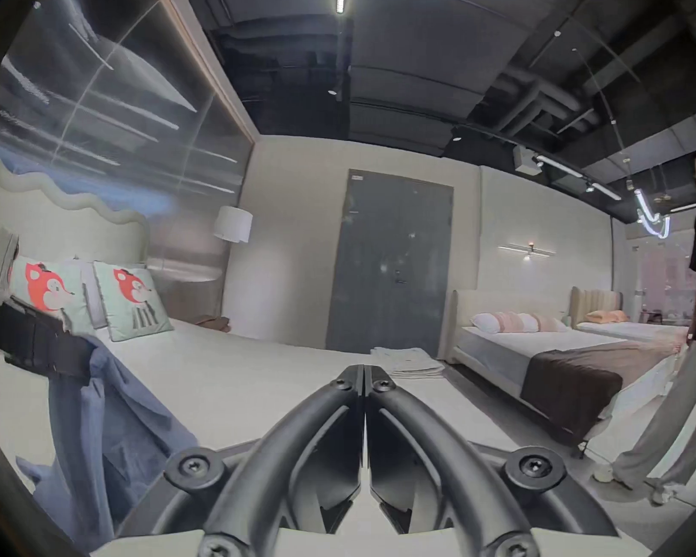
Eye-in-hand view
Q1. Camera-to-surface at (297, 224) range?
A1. It's about 2.91m away.

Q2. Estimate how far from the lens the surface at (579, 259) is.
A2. The depth is 2.93m.

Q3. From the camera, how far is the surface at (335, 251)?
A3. Approximately 2.92m.

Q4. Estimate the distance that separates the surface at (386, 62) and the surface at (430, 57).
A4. That's roughly 0.39m.

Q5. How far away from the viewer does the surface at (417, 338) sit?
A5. Maybe 2.92m.

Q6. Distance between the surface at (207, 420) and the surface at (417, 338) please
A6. My estimate is 2.75m.

